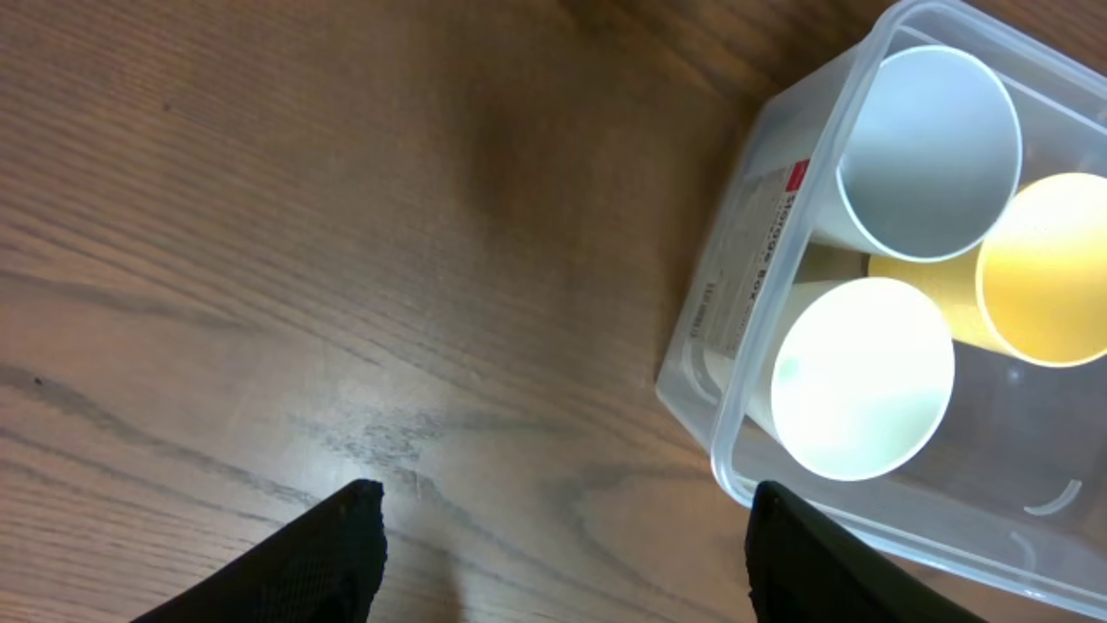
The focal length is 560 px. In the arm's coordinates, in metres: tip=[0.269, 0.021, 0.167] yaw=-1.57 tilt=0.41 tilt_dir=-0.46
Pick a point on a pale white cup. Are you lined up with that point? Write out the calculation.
Pale white cup: at (855, 383)
Going straight down, the gripper lands at: (484, 350)
Error right in the image ~ 0.135 m
Error up in the image ~ -0.002 m
Image right, in the arm's axes = (cos(yaw), sin(yaw)) = (cos(-1.57), sin(-1.57)) = (0.001, -1.000)
Image up, in the arm's axes = (-sin(yaw), cos(yaw)) = (1.000, 0.001)
Move = error right * image right + error up * image up = 0.135 * (0.001, -1.000) + (-0.002) * (1.000, 0.001) = (-0.002, -0.135) m
Target = tip + move = (0.269, 0.021) + (-0.002, -0.135) = (0.267, -0.114) m
Length of the move = sqrt((-0.002)**2 + (-0.135)**2) = 0.135 m
Lined up (within 0.02 m)? 0.135 >= 0.02, so no
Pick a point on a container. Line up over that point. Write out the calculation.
Container: at (990, 507)
Going straight down, the gripper lands at: (484, 350)
Error right in the image ~ 0.299 m
Error up in the image ~ -0.101 m
Image right, in the arm's axes = (cos(yaw), sin(yaw)) = (cos(-1.57), sin(-1.57)) = (0.001, -1.000)
Image up, in the arm's axes = (-sin(yaw), cos(yaw)) = (1.000, 0.001)
Move = error right * image right + error up * image up = 0.299 * (0.001, -1.000) + (-0.101) * (1.000, 0.001) = (-0.101, -0.299) m
Target = tip + move = (0.269, 0.021) + (-0.101, -0.299) = (0.168, -0.278) m
Length of the move = sqrt((-0.101)**2 + (-0.299)**2) = 0.316 m
Already lined up (within 0.02 m)? 0.316 >= 0.02, so no
